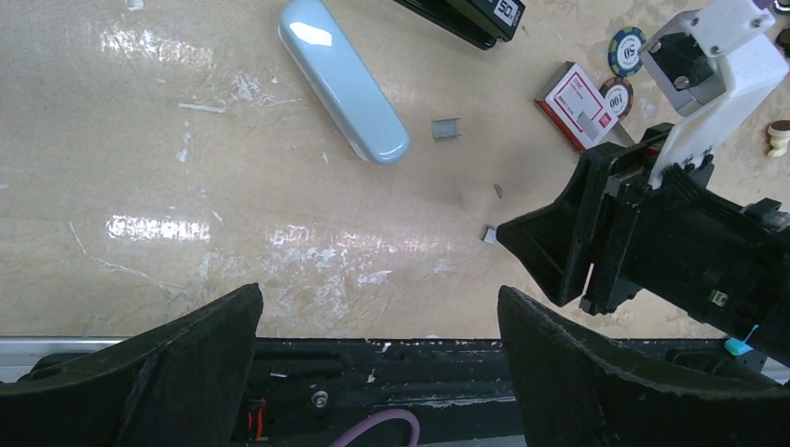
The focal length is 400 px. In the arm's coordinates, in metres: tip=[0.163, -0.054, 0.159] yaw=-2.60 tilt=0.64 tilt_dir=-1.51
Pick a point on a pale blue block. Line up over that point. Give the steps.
Pale blue block: pixel (343, 79)
Where the gripper would land: (317, 202)
Error right in the image ~ 0.011 m
Error up in the image ~ 0.081 m
Image right, in the arm's axes = (cos(yaw), sin(yaw)) = (cos(-2.60), sin(-2.60)) = (-0.857, -0.516)
Image up, in the arm's axes = (-sin(yaw), cos(yaw)) = (0.516, -0.857)
Move = error right * image right + error up * image up = 0.011 * (-0.857, -0.516) + 0.081 * (0.516, -0.857) = (0.032, -0.075) m
Goal = tip + move = (0.163, -0.054) + (0.032, -0.075) = (0.195, -0.129) m
Length of the move = sqrt(0.032**2 + (-0.075)**2) = 0.082 m
Lined up before the move (within 0.02 m)? 0.082 >= 0.02, so no
